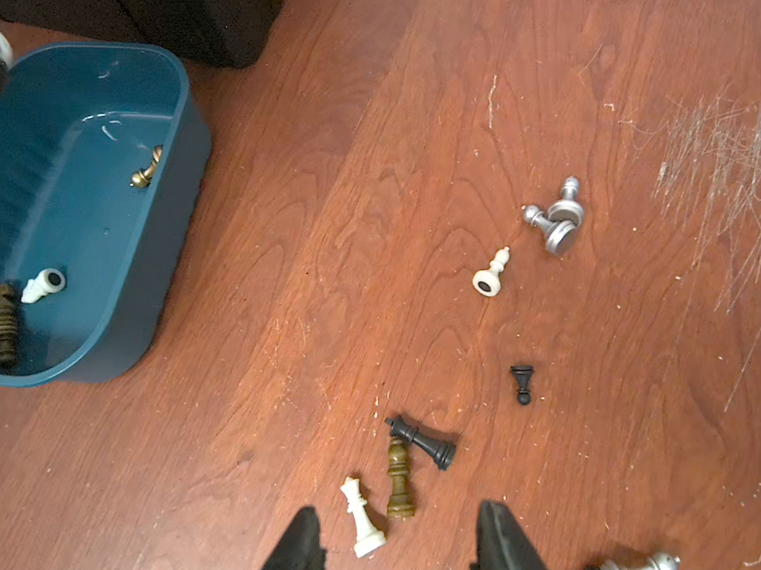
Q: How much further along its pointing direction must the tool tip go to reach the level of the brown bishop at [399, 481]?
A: 131 millimeters
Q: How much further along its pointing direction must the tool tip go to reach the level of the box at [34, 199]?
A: 292 millimeters
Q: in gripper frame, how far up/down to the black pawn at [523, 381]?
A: 96 millimeters down
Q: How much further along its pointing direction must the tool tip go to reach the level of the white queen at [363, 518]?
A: 117 millimeters
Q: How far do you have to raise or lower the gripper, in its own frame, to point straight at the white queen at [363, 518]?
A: 151 millimeters down
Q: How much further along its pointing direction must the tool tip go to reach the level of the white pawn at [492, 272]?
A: 220 millimeters
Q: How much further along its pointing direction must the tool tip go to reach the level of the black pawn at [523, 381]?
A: 170 millimeters
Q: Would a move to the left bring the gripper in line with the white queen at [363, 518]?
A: yes
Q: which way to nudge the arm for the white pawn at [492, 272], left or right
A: right
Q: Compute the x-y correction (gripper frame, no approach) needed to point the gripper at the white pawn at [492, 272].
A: 58 millimeters right; 46 millimeters down
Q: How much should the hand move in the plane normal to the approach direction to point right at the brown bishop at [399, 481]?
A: 6 millimeters left; 137 millimeters down
